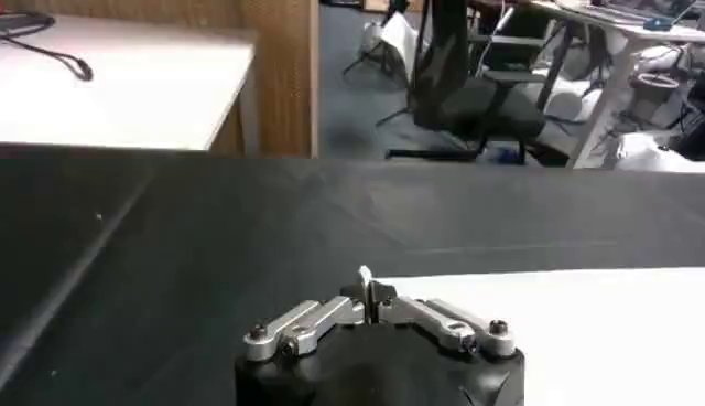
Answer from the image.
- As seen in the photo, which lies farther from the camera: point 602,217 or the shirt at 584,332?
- Point 602,217, by depth.
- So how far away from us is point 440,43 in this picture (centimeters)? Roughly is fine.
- I'd estimate 145 cm.
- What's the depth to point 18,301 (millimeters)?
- About 237 mm.
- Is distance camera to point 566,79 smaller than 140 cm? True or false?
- False
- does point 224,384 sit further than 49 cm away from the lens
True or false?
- False
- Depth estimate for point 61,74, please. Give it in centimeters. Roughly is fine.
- Roughly 57 cm from the viewpoint.
